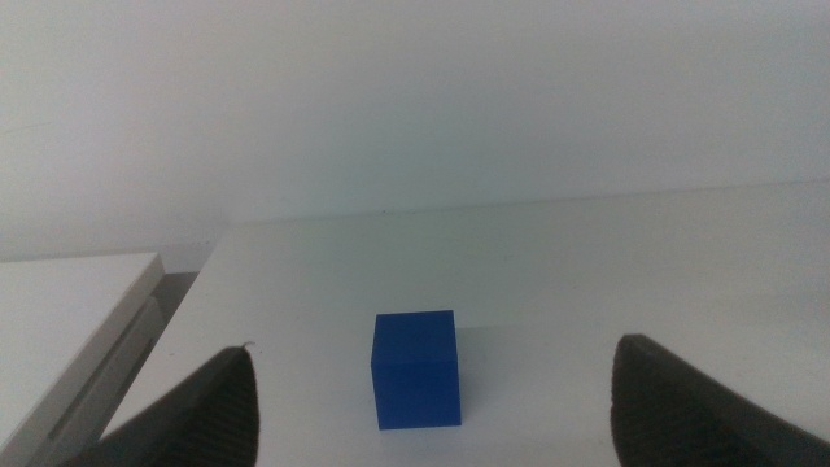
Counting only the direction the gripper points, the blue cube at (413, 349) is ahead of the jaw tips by 19.8cm.
